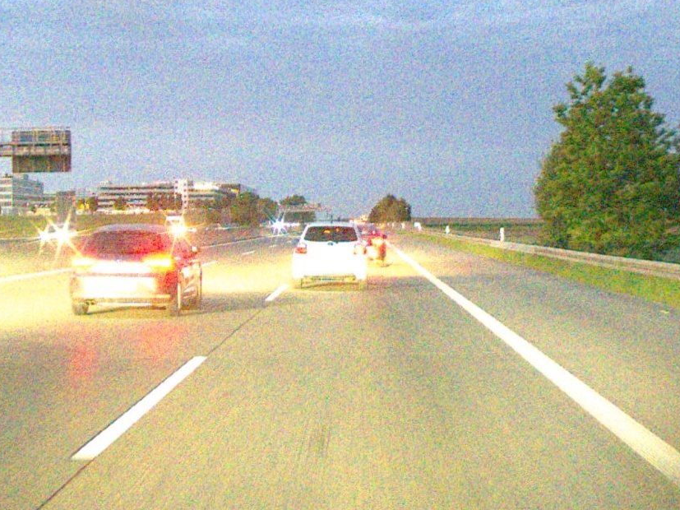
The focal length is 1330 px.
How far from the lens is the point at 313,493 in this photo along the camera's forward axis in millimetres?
7686

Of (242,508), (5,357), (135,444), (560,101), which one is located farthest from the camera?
(560,101)

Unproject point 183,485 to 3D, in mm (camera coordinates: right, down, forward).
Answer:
(-916, 1288, 7865)

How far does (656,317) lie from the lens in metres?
21.9

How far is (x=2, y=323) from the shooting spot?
66.8 ft

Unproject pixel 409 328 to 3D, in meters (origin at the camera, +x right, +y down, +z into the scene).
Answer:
(1.05, 1.04, 19.86)

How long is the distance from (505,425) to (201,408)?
256cm

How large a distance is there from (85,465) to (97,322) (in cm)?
1214

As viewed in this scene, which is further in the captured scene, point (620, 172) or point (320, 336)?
point (620, 172)

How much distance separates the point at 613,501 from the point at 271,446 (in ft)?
8.99

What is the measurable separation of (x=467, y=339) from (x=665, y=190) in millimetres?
35199

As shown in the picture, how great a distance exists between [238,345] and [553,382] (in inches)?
199

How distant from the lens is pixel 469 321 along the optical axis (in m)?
21.1

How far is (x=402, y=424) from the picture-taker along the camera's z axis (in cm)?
1031

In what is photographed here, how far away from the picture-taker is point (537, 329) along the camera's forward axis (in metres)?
19.5

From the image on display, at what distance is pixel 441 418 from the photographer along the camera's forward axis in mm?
10719

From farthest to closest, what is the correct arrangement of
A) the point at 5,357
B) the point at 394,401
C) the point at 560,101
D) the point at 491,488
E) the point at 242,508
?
the point at 560,101, the point at 5,357, the point at 394,401, the point at 491,488, the point at 242,508

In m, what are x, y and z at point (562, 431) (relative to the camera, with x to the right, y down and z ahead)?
(1.68, 1.27, 10.00)

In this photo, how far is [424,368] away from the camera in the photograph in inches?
561

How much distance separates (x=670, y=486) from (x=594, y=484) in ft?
1.48

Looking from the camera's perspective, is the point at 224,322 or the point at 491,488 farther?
the point at 224,322

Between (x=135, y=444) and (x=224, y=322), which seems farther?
(x=224, y=322)

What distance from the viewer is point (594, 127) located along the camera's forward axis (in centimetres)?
5354
